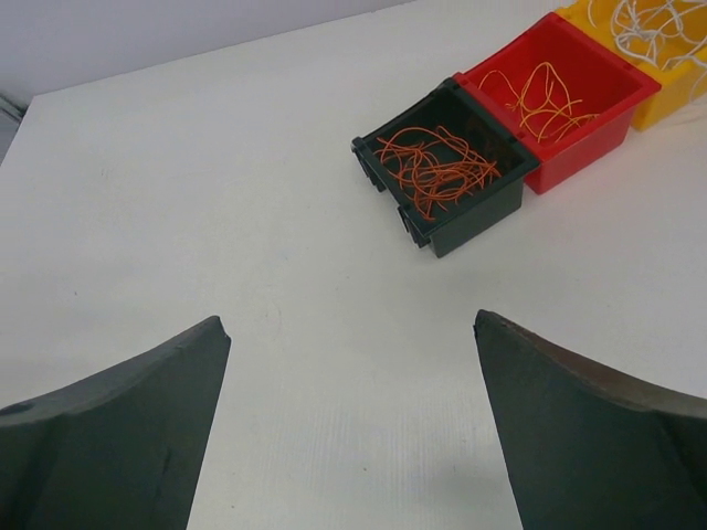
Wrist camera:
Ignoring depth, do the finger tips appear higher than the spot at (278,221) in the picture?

no

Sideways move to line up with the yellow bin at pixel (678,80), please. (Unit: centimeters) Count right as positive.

28.1

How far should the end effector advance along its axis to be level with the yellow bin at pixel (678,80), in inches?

11.0

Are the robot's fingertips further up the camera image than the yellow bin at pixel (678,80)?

no

